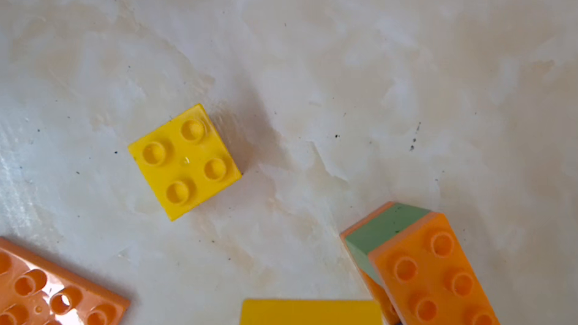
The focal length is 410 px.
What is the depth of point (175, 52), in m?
0.195
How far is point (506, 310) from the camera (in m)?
0.224
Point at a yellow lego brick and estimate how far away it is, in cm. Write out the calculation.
Position in the image: (181, 156)
Endpoints: (149, 184), (221, 140)
Size in the image = √((221 − 149)² + (184 − 140)²) = 84 px
Physical size ≈ 3.2 cm
Distance from the camera = focal length × physical size ÷ size in the image = 410 × 3.2 ÷ 84 = 15.6 cm
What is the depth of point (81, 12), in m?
0.188
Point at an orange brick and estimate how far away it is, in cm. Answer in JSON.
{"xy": [22, 296], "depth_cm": 17.2}
